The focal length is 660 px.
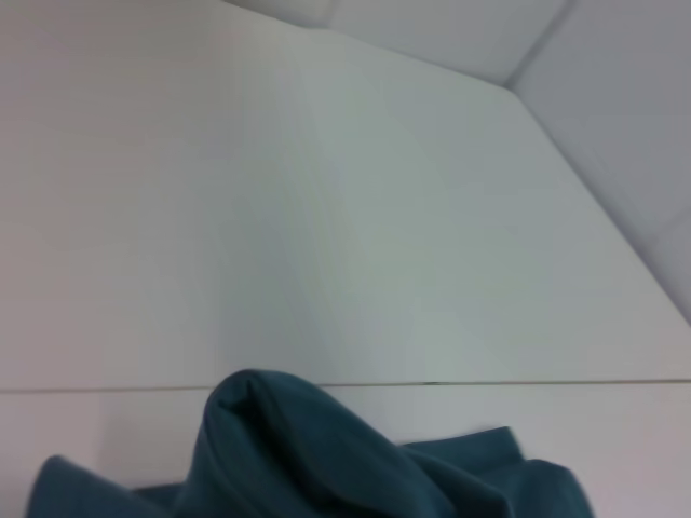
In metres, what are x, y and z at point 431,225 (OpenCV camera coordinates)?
(0.099, -0.041, 0.699)

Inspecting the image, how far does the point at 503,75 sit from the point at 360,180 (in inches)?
20.15

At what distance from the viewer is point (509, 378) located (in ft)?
1.918

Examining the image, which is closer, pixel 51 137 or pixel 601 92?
pixel 51 137

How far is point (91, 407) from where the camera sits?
38.4 cm

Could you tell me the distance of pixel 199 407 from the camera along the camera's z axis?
0.416 m

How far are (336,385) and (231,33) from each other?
47.8 centimetres

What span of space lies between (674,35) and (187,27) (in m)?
0.619

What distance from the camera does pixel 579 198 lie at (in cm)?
93.4

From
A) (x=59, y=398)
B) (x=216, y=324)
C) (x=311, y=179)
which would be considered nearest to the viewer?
(x=59, y=398)

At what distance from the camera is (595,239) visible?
86.9cm

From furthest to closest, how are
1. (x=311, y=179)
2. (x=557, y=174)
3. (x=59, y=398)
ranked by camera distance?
(x=557, y=174) > (x=311, y=179) > (x=59, y=398)

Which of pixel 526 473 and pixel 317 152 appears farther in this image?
pixel 317 152

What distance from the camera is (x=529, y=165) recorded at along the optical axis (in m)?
0.930

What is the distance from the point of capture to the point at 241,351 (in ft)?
1.519

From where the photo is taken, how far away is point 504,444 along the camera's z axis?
1.711 ft

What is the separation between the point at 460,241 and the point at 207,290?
1.041 ft

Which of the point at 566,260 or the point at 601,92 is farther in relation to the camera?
the point at 601,92

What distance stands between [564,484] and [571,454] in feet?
0.158

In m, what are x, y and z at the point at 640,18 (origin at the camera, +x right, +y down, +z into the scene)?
(0.412, -0.334, 0.906)

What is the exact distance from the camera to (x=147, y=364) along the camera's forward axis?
42.1 cm

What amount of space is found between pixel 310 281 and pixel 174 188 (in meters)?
0.137

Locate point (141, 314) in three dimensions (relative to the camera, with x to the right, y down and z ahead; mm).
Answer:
(-132, 35, 445)
